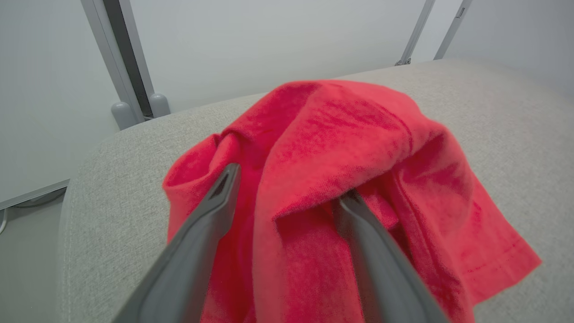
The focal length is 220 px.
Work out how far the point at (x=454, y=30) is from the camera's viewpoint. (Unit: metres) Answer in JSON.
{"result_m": 0.858}
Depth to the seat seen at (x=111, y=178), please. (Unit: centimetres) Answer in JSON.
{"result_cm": 21.2}
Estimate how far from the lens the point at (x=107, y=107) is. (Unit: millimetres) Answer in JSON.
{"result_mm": 476}
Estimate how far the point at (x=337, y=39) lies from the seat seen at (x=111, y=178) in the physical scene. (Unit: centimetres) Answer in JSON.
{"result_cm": 75.7}
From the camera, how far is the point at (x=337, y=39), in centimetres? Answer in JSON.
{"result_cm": 73.3}
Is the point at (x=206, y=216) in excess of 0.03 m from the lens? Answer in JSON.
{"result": true}
